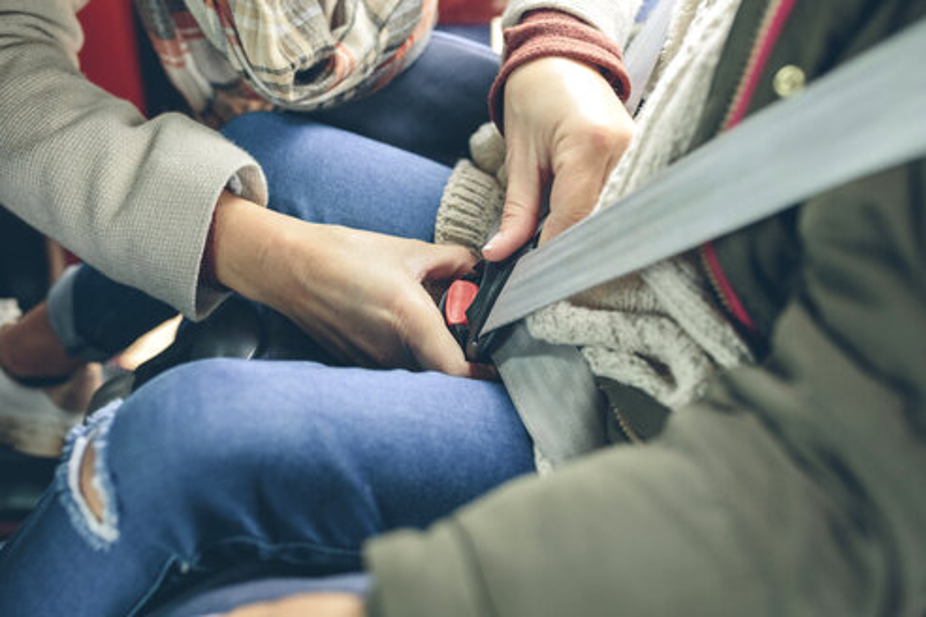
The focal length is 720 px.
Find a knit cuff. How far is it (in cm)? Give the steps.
Pixel: (558, 44)
Endpoints: (505, 61), (616, 44)
Apparent span = √((616 - 505)² + (61 - 44)²) = 112 px
Actual span ≈ 7.5 cm
Depth = focal length × actual span / apparent span = 720 × 7.5 / 112 = 48.2 cm
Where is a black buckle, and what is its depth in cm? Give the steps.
Pixel: (480, 307)
Endpoints: (463, 352), (535, 237)
Apparent span = √((535 - 463)² + (352 - 237)²) = 136 px
Actual span ≈ 8.4 cm
Depth = focal length × actual span / apparent span = 720 × 8.4 / 136 = 44.5 cm
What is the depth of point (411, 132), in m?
0.605
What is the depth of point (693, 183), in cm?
32.0
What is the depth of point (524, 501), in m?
0.279
